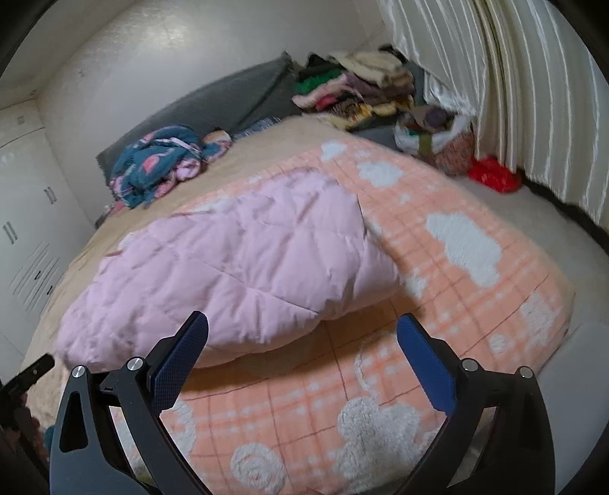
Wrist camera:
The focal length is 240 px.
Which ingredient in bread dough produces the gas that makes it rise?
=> Yeast
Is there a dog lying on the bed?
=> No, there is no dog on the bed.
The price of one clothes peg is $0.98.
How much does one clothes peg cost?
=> One clothes peg costs $0.98.
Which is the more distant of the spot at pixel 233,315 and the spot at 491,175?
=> spot at 491,175
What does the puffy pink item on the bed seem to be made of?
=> It seems to be made of soft, quilted fabric with padding inside.
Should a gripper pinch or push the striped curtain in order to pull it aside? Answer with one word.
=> Pinch
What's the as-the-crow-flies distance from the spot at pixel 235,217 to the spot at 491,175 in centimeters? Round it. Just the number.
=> 152
